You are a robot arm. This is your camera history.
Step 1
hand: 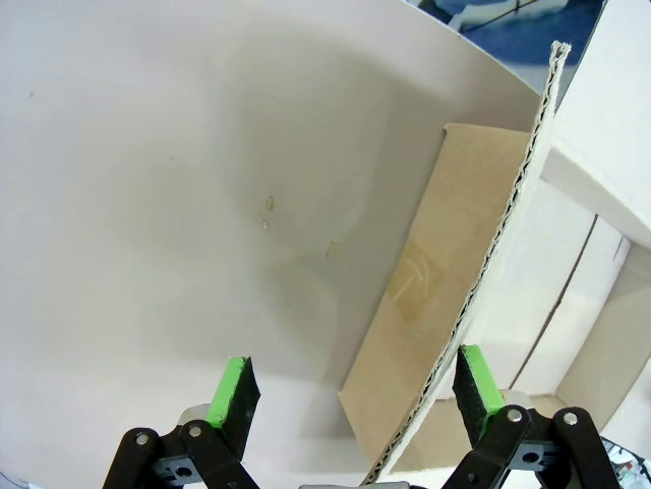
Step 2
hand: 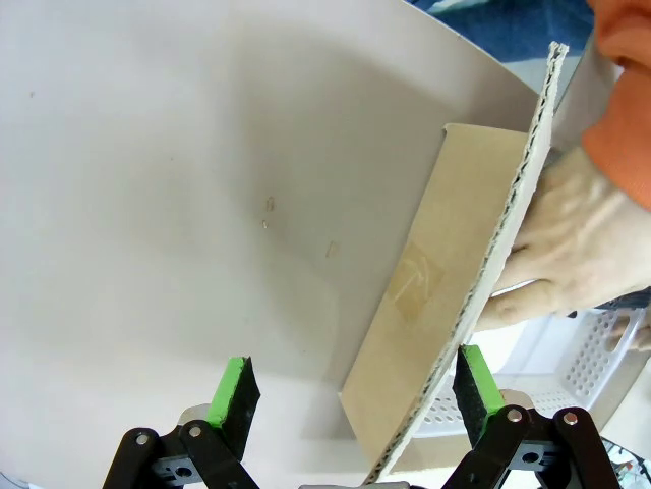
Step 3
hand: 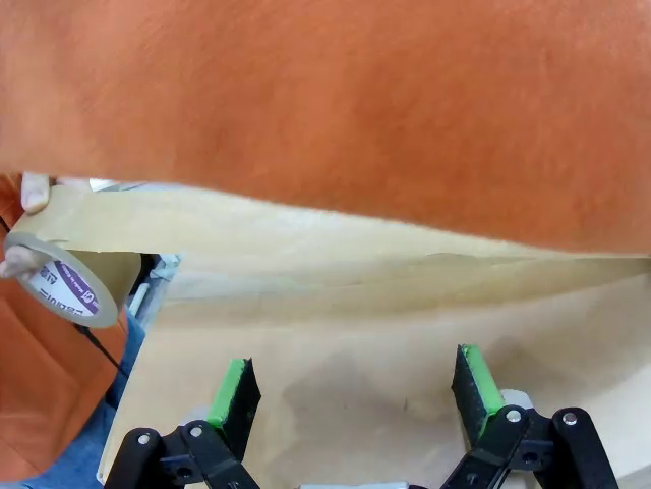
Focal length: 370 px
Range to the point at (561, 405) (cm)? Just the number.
13.8
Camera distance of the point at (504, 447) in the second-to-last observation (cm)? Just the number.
7.8
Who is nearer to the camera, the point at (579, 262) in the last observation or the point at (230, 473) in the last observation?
point at (230, 473) in the last observation
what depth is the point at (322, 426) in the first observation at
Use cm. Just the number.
29.1
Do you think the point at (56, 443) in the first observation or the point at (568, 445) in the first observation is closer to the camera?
point at (568, 445) in the first observation
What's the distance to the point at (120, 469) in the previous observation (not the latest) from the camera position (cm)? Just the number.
7.7
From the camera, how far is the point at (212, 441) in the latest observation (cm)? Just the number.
8.8
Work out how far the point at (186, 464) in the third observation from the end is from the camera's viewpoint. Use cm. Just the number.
8.9
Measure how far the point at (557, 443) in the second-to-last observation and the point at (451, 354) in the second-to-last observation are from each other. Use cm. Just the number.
6.2
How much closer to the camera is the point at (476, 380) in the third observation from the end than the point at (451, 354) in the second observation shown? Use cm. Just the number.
2.5
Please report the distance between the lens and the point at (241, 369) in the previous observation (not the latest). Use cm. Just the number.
12.9
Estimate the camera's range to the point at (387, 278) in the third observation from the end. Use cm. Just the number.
25.5
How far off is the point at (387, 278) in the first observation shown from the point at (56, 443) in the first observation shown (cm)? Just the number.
31.3
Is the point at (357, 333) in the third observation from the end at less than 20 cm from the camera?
No
